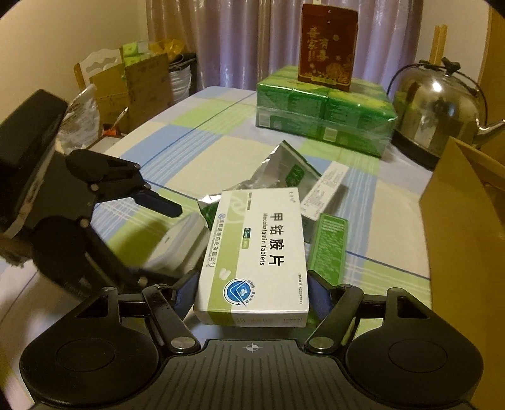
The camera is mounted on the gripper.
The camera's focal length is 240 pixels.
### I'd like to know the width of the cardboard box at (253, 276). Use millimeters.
approximately 62 mm

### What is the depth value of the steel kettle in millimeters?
approximately 328 mm

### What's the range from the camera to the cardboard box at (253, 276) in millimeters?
approximately 134 mm

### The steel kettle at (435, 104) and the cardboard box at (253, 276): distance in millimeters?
approximately 497 mm

